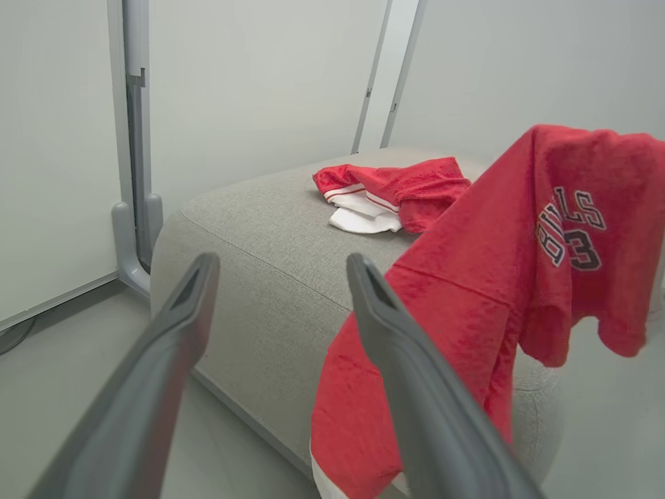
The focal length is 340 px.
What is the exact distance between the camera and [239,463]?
0.501 metres

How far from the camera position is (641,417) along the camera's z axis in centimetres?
74.8

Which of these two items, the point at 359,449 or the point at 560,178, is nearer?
the point at 560,178

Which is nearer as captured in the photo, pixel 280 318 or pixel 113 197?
pixel 280 318

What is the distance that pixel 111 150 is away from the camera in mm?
579

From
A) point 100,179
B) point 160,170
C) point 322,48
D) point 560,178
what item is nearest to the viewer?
point 560,178

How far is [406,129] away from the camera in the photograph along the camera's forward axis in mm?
1389

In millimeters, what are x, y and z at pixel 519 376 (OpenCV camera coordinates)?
(163, 112, 315)

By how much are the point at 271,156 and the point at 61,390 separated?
2.574 ft

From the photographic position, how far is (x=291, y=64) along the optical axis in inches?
36.39

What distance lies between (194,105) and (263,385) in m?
0.608

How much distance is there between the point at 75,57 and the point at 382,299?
64.6cm

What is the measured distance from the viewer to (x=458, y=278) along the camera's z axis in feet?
0.680

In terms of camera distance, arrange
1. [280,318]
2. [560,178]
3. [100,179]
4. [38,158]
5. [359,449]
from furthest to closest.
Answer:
[100,179], [38,158], [280,318], [359,449], [560,178]

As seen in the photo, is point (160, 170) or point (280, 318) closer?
point (280, 318)

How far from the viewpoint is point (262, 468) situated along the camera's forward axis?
50.4cm

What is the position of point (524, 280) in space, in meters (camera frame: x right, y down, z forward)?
(0.104, 0.017, 0.195)

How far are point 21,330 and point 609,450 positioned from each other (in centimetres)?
113.4

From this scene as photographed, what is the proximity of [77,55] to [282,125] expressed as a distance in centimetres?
59.7

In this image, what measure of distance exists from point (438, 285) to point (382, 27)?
54.59 inches

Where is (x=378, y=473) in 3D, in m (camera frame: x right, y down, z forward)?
(0.031, 0.151, 0.233)

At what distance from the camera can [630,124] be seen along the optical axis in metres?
1.026

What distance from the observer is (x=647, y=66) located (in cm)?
95.7
